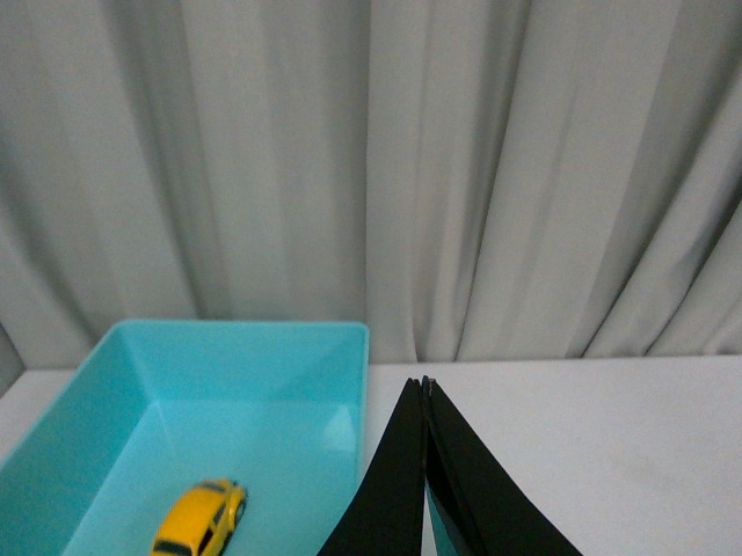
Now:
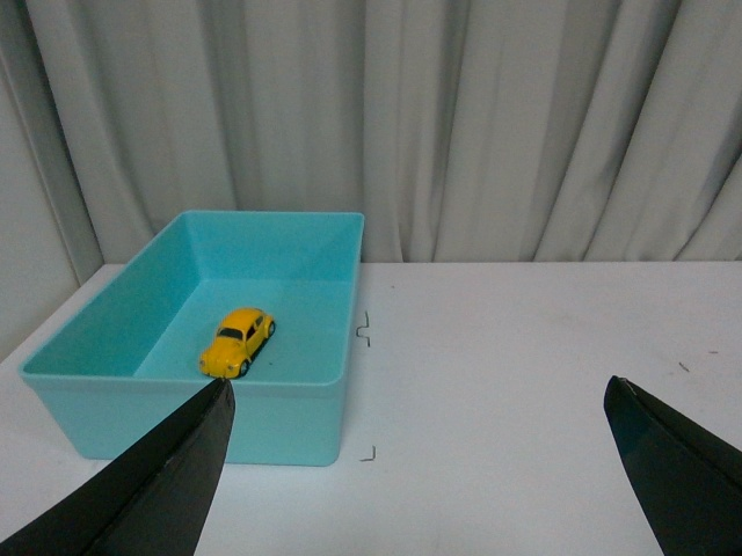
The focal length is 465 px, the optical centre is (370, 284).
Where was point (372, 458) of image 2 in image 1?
out of view
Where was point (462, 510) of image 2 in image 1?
out of view
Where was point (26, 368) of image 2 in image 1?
out of view
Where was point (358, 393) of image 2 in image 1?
hidden
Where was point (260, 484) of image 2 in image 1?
out of view
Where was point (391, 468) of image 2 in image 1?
out of view
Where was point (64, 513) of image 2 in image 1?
on the gripper
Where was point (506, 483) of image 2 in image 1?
out of view
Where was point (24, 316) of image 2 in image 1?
out of view
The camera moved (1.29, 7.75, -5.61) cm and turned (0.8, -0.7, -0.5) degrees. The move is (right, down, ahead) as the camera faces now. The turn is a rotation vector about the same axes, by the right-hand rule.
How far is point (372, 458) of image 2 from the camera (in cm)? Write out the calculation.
Match in image 1: out of view, so can't triangulate
Estimated depth: about 39.7 cm
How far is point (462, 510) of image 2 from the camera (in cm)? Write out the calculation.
Match in image 1: out of view, so can't triangulate
Estimated depth: about 35.7 cm
